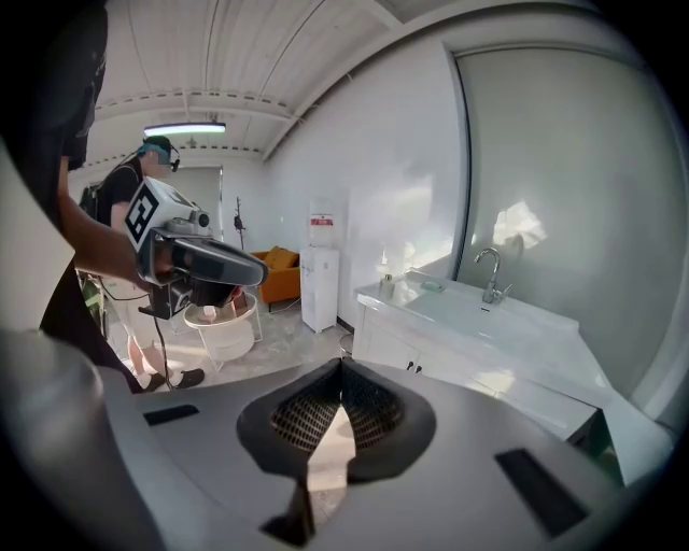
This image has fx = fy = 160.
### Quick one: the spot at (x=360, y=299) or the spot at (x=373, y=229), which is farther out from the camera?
The spot at (x=373, y=229) is deeper.

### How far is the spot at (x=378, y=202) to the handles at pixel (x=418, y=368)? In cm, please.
Roughly 109 centimeters.

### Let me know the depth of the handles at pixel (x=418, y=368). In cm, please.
Its depth is about 55 centimeters.

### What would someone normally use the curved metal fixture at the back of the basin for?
It is a tap, used to run water into the sink.

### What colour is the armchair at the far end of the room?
Orange

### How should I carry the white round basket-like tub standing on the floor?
Hold it with both hands and keep it level.

